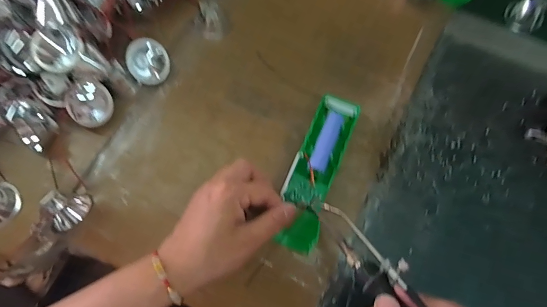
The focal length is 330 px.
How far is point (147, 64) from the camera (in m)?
0.345
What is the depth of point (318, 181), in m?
0.309
